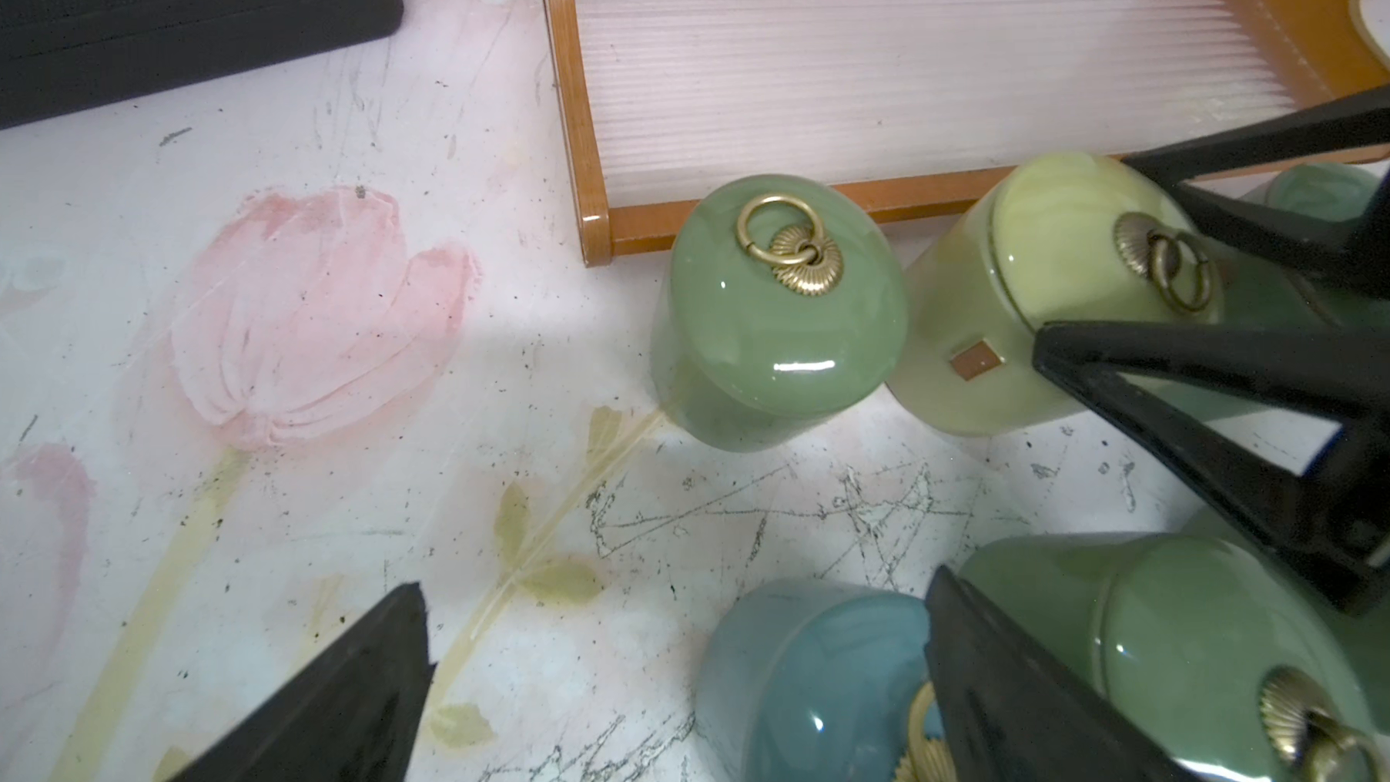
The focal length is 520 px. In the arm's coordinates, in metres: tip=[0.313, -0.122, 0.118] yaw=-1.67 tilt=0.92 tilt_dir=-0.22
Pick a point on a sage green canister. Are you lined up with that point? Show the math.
Sage green canister: at (771, 353)
Going straight down, the gripper lands at: (640, 597)
Offset right in the image ≈ 0.027 m
Offset up in the image ≈ 0.057 m
Image right, in the arm's axes = (cos(yaw), sin(yaw)) = (cos(-1.67), sin(-1.67)) = (-0.099, -0.995)
Image up, in the arm's axes = (-sin(yaw), cos(yaw)) = (0.995, -0.099)
Move = offset right * image right + offset up * image up = 0.027 * (-0.099, -0.995) + 0.057 * (0.995, -0.099) = (0.054, -0.033) m
Target = tip + move = (0.313, -0.122) + (0.054, -0.033) = (0.367, -0.155) m
Length of the move = sqrt(0.054^2 + (-0.033)^2) = 0.063 m
Lined up (within 0.02 m)? 0.063 >= 0.02, so no
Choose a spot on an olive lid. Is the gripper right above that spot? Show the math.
Olive lid: at (1069, 276)
Going straight down, the gripper lands at: (640, 597)
Offset right in the image ≈ 0.119 m
Offset up in the image ≈ 0.080 m
Image right, in the arm's axes = (cos(yaw), sin(yaw)) = (cos(-1.67), sin(-1.67)) = (-0.099, -0.995)
Image up, in the arm's axes = (-sin(yaw), cos(yaw)) = (0.995, -0.099)
Move = offset right * image right + offset up * image up = 0.119 * (-0.099, -0.995) + 0.080 * (0.995, -0.099) = (0.068, -0.126) m
Target = tip + move = (0.313, -0.122) + (0.068, -0.126) = (0.381, -0.248) m
Length of the move = sqrt(0.068^2 + (-0.126)^2) = 0.143 m
Lined up (within 0.02 m)? 0.143 >= 0.02, so no
